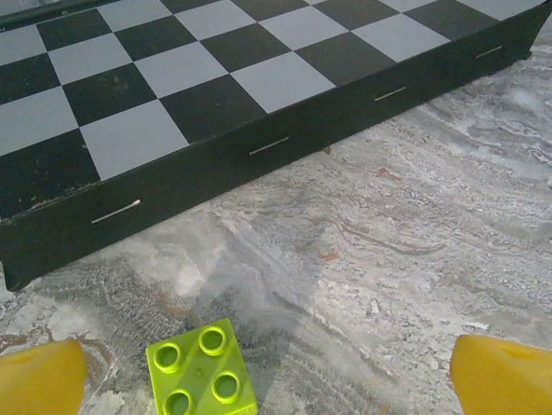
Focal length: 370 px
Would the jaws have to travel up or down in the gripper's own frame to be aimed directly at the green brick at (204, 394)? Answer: down
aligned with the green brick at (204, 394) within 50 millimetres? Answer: yes
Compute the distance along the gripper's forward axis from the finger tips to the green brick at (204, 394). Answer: 1.4 centimetres
